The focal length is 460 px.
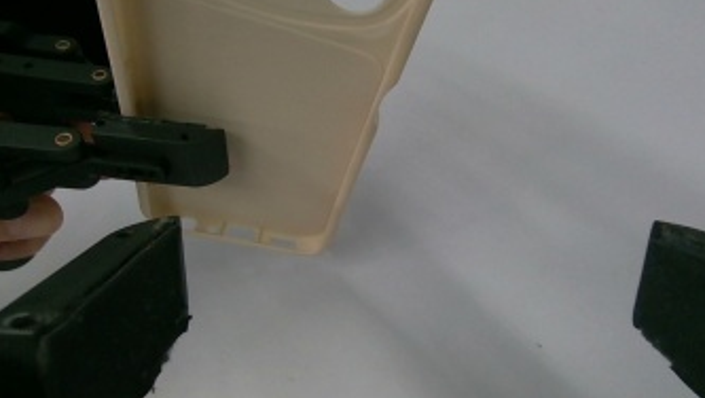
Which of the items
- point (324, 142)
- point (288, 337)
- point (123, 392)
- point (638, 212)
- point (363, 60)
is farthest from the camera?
point (288, 337)

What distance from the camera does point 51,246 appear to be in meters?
0.349

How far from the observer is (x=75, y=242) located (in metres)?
0.341

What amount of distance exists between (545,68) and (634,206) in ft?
0.337

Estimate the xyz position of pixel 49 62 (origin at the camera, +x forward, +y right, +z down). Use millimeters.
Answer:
(166, -109, -49)

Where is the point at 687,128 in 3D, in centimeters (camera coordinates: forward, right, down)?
(20.3, 15.1, -3.2)

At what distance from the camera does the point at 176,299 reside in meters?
0.083

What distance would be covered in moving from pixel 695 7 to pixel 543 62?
8.2 centimetres

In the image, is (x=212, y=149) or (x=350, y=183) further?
(x=350, y=183)

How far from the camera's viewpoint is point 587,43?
0.844 ft

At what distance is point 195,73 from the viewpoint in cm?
14.6

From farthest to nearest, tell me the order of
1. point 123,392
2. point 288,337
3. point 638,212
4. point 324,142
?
point 288,337, point 638,212, point 324,142, point 123,392

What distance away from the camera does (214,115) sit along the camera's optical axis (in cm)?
15.8

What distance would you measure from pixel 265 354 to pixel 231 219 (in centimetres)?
6.9

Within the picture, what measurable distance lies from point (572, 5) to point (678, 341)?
0.263 m

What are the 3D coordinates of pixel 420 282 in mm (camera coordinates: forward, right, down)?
(210, 31, 38)

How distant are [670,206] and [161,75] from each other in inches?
7.86

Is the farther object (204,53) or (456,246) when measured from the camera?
(456,246)

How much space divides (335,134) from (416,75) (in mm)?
160

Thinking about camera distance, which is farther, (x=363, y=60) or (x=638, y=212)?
(x=638, y=212)

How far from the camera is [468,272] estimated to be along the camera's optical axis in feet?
0.668

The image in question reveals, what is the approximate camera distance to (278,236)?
208 millimetres

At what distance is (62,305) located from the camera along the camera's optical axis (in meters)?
0.060
